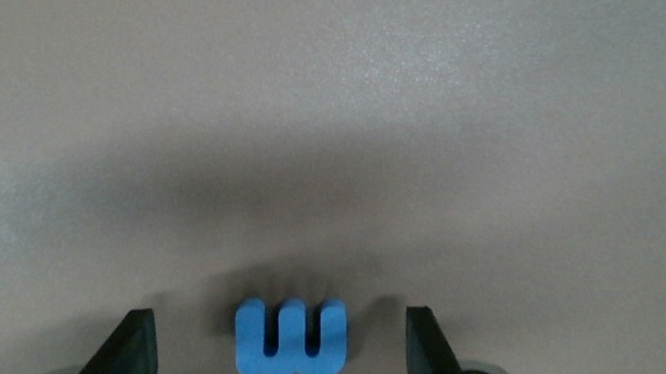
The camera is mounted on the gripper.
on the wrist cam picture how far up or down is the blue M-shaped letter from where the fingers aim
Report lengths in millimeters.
10 down

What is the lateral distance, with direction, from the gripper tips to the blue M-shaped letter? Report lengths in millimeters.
5 right

